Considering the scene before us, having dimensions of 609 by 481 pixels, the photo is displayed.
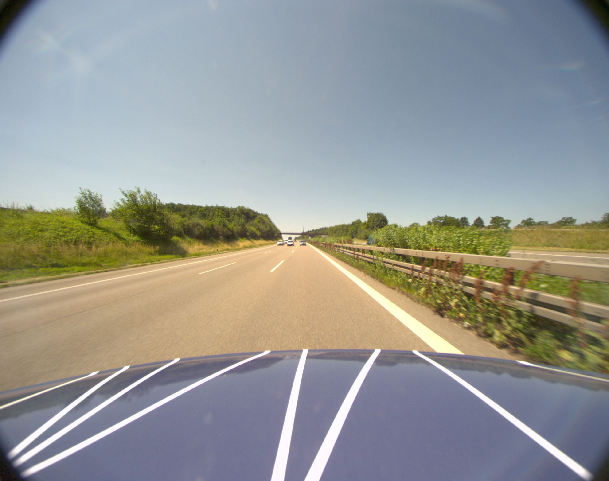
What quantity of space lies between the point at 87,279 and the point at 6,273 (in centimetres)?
463

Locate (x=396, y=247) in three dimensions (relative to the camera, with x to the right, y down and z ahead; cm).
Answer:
(334, 16, 784)

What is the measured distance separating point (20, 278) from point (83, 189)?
12.7 meters

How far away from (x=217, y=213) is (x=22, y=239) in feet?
128

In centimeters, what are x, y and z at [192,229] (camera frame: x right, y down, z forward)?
(-1922, -236, 3638)

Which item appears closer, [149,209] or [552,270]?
[552,270]

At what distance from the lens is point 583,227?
865 inches

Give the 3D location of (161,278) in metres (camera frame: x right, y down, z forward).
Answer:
(-7.27, 1.80, 10.77)

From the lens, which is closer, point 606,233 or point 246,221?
point 606,233

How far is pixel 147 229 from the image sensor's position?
24.5 metres

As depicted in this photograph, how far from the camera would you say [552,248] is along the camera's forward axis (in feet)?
71.8

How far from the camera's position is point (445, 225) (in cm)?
4297

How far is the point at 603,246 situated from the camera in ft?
60.4

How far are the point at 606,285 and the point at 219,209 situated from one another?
186 ft

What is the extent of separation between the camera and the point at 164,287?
28.0ft

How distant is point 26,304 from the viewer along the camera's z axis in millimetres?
6665

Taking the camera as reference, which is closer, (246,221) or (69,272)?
(69,272)

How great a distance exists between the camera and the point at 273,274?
1082 cm

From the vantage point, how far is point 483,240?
6.24m

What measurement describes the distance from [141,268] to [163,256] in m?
9.18

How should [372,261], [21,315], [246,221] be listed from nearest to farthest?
[21,315], [372,261], [246,221]

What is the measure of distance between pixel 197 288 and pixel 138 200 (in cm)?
2453

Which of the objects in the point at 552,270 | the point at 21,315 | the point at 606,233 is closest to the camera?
the point at 552,270
